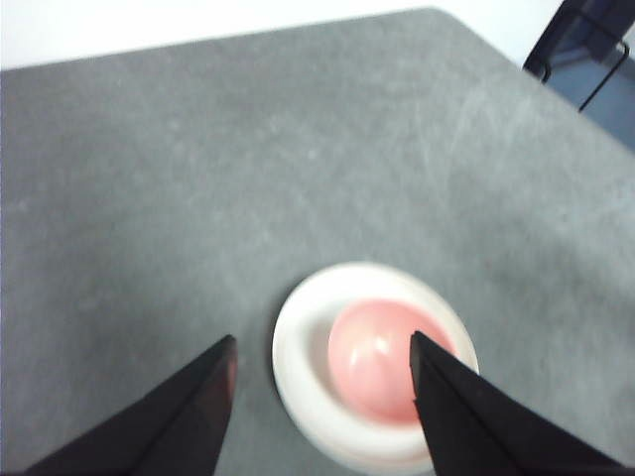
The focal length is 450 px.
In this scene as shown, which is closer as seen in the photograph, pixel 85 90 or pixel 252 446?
pixel 252 446

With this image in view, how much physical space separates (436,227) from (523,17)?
0.86m

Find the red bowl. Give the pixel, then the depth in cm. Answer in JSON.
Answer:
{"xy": [376, 360], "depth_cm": 44.1}

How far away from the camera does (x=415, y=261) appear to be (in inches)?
21.20

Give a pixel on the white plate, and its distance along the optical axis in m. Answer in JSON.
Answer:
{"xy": [303, 338], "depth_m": 0.435}

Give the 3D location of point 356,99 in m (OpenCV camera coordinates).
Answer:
(0.050, -0.219, 0.709)

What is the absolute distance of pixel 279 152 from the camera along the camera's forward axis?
1.952 feet

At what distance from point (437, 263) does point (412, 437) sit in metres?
0.21

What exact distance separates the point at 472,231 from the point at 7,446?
0.53 meters

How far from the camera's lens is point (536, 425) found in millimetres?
77

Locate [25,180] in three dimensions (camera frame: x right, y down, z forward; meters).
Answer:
(-0.313, -0.060, 0.473)

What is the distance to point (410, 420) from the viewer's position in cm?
38.6

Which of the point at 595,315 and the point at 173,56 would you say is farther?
the point at 173,56

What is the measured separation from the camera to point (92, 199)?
0.48 m

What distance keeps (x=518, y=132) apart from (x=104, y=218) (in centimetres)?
64.8

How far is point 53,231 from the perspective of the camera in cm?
44.7

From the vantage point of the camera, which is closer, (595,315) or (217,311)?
(217,311)

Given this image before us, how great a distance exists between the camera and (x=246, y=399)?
1.303 ft

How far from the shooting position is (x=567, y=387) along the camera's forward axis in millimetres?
485
